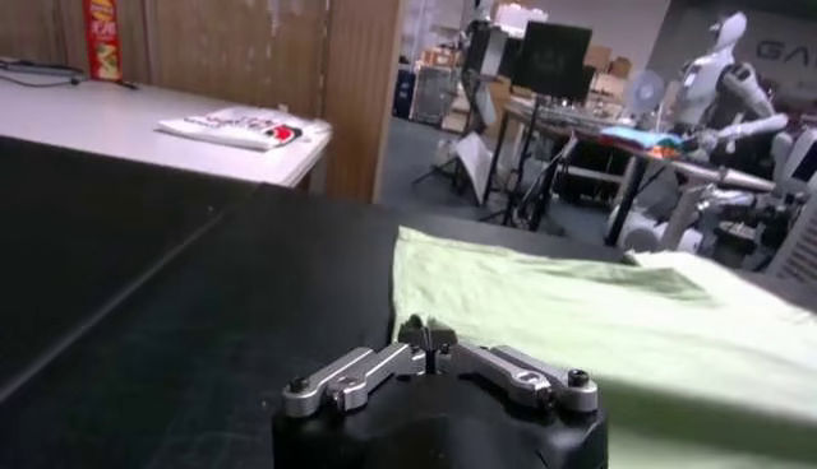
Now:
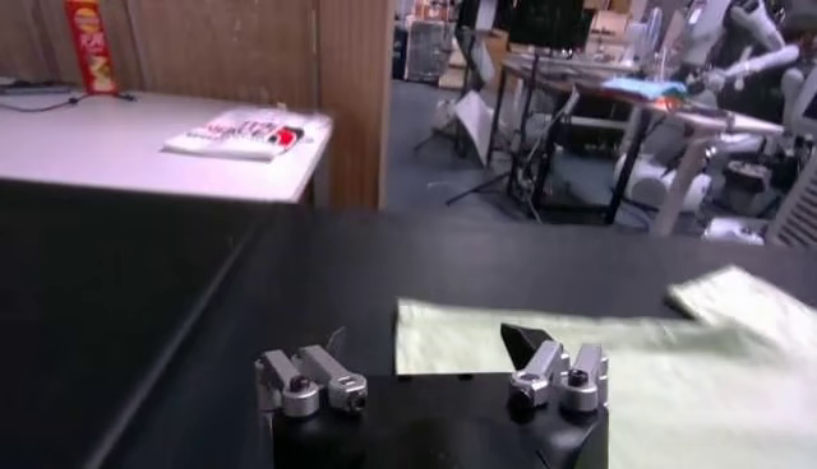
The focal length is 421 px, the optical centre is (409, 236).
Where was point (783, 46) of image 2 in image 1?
[772, 114]
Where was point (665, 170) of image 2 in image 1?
[657, 222]
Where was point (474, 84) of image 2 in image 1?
[475, 127]
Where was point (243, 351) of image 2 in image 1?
[203, 304]
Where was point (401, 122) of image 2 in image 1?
[402, 158]
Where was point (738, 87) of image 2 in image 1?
[730, 149]
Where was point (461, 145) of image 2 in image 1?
[459, 183]
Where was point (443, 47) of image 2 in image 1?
[449, 90]
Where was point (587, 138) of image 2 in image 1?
[583, 189]
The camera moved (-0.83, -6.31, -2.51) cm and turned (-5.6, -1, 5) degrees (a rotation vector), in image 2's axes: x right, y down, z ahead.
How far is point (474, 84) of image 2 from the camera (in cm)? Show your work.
In image 1: (475, 127)
Lens distortion: small
Without the rotation = (475, 127) rotated by (5.6, 1, -5) degrees = (473, 76)
Parallax in y = 76 − 84 = -8 px, too small to triangulate
Estimated depth ≈ 388.2 cm
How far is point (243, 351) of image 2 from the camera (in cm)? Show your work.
In image 1: (203, 304)
Lens distortion: small
Without the rotation = (203, 304) rotated by (5.6, 1, -5) degrees = (219, 279)
Parallax in y = 279 − 351 = -72 px
Pixels from centre = 279 − 236 = 43 px
Depth = (focal length × move down − pixels from centre × move ahead) ÷ parallax = (421 × (-6.31) − 43 × (-2.51)) ÷ (-72) = (-2656.51 − (-107.93)) ÷ (-72) = -2548.58 ÷ (-72) = 35.4 cm
